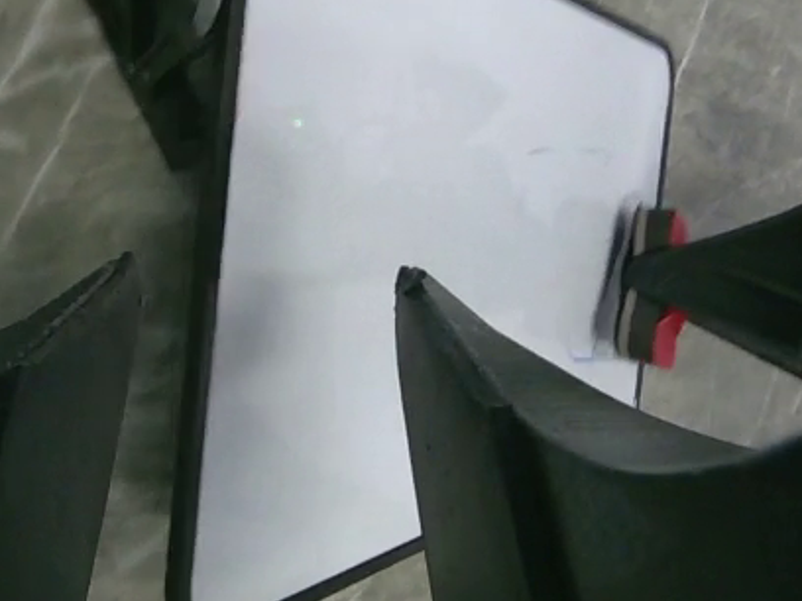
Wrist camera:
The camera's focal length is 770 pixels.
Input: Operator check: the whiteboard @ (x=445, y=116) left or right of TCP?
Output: Confirmed: right.
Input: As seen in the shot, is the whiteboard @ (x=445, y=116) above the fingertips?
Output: Yes.
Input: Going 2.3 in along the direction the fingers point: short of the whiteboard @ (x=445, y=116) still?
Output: yes
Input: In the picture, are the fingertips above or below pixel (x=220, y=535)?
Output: The fingertips appear above pixel (x=220, y=535) in the picture.
